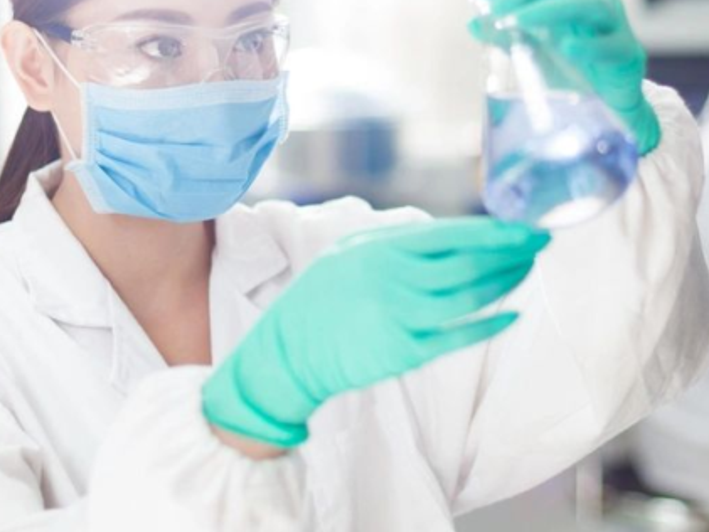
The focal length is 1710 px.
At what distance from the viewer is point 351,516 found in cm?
125

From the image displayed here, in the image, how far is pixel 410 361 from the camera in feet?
2.88

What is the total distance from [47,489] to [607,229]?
0.41m

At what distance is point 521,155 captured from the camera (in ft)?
3.16

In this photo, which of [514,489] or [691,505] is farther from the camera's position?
[691,505]

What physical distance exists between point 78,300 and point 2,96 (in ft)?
8.01

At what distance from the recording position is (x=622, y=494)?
109 inches

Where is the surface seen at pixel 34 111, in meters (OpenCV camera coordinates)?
(-0.24, -0.12, 1.29)

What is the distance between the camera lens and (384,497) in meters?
1.27

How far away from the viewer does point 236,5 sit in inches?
45.1

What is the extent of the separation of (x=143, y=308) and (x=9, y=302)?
0.41 ft

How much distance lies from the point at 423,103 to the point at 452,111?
0.22ft

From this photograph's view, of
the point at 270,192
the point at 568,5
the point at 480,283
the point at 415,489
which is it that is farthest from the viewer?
the point at 270,192

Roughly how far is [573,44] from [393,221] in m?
0.25

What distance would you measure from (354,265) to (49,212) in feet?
1.39

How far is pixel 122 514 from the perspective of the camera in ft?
2.96

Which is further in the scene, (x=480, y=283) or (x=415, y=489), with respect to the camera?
(x=415, y=489)

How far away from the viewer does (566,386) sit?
1.21 meters

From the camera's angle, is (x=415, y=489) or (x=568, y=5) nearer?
(x=568, y=5)

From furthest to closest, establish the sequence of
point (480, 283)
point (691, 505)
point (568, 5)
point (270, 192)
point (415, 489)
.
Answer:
point (270, 192) > point (691, 505) > point (415, 489) > point (568, 5) > point (480, 283)

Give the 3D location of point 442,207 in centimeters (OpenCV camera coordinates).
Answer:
(19, -13, 368)

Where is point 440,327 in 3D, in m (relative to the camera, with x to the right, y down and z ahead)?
(0.04, 0.03, 0.88)

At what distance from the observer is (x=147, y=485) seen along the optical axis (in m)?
0.89
